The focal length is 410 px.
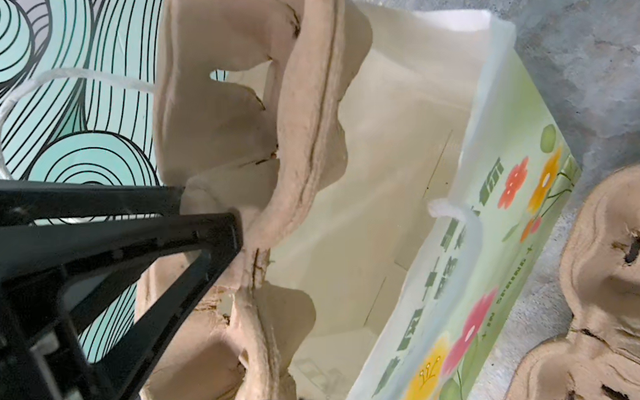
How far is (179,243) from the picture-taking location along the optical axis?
5.11 inches

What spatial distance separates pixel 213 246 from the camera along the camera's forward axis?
0.140m

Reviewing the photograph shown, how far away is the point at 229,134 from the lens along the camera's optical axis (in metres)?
0.188

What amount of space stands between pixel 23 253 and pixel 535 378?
11.88 inches

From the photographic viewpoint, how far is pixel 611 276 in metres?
0.295

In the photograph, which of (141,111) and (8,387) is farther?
(141,111)

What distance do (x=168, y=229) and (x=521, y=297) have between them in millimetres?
318

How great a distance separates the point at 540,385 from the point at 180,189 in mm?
262

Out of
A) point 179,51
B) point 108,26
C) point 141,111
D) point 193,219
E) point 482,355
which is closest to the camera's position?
point 193,219

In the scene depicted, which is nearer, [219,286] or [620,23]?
[219,286]

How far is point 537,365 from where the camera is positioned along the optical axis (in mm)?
287

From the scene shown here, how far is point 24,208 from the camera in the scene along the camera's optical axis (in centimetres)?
12.6

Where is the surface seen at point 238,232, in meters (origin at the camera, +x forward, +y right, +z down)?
(0.144, -0.029, 0.011)

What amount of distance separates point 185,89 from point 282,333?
0.342 ft

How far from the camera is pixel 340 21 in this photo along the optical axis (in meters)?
0.108

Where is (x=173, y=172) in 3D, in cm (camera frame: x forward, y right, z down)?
(17.8, -6.5, -1.1)

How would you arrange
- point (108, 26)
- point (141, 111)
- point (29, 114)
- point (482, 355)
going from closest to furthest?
point (482, 355) < point (29, 114) < point (108, 26) < point (141, 111)

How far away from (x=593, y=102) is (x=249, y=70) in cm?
29.4

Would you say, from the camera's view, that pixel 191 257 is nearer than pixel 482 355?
Yes

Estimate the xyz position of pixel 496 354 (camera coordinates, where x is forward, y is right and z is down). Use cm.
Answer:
(36.1, 14.4, 11.9)

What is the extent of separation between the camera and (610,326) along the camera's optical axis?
0.882 ft

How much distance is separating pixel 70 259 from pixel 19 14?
1.389 feet

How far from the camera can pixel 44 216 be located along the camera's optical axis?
0.132m
